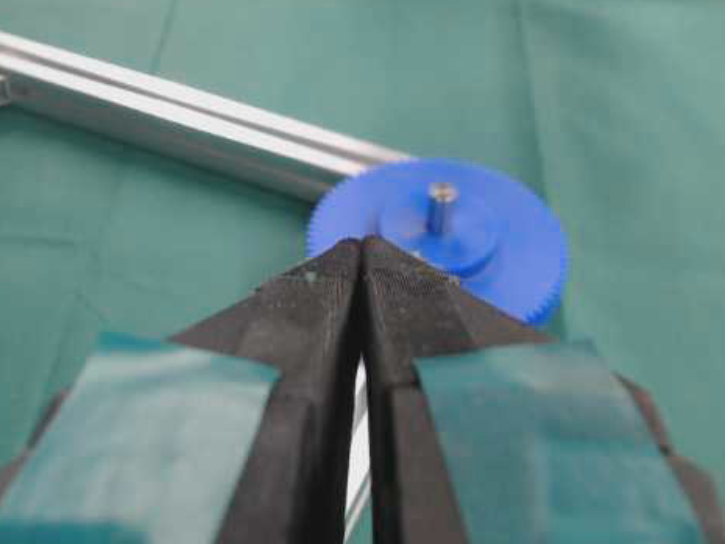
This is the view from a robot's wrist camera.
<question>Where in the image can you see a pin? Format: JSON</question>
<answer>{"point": [442, 206]}</answer>
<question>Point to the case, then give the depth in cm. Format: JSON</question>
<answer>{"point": null, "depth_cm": null}</answer>
